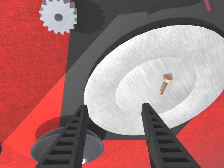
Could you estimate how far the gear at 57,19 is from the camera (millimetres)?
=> approximately 180 mm
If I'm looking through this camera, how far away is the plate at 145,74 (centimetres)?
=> approximately 27.0 cm
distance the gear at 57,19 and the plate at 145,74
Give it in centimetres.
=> approximately 15.4 cm
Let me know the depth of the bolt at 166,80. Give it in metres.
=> approximately 0.269 m
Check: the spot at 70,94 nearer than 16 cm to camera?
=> nope
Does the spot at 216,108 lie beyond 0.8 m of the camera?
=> nope
